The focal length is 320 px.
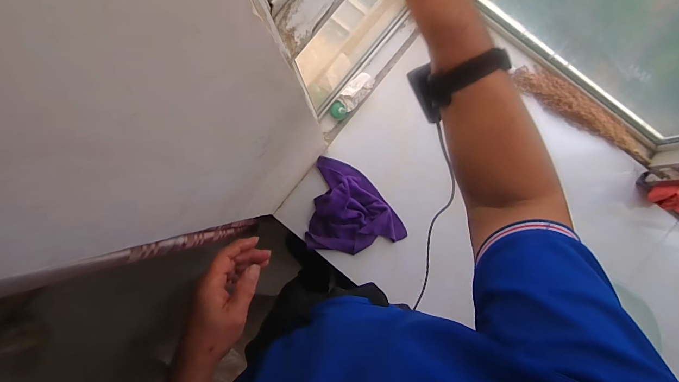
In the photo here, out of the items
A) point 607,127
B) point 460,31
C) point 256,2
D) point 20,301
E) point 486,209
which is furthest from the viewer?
point 20,301

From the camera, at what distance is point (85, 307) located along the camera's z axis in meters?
1.77

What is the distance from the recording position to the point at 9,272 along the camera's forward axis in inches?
7.22

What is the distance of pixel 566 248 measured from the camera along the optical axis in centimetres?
27.2

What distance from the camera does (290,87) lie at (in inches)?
13.25

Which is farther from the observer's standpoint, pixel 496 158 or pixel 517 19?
pixel 517 19

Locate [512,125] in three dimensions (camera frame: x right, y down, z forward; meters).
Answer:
(0.168, -0.064, 0.308)

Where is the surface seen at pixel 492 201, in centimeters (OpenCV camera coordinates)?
(16.2, 1.1, 33.5)

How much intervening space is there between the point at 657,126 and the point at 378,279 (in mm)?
785

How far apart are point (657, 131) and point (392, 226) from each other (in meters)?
0.69

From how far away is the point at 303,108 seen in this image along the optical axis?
412 millimetres

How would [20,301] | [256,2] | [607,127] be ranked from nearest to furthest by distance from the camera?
[256,2] < [607,127] < [20,301]

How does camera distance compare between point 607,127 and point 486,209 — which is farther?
point 607,127

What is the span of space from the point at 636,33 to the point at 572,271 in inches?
29.99

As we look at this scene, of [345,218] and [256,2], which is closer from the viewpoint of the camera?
[256,2]

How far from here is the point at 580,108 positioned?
0.79m

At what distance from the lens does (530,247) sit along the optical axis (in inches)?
10.84

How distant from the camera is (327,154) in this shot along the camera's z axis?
0.84 metres

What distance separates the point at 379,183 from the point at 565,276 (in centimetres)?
60.1

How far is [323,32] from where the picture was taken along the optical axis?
1552mm

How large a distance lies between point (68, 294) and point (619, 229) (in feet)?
7.97

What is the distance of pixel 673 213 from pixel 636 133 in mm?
217

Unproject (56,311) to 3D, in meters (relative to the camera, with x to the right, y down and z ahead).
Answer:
(-1.494, 0.639, 1.675)
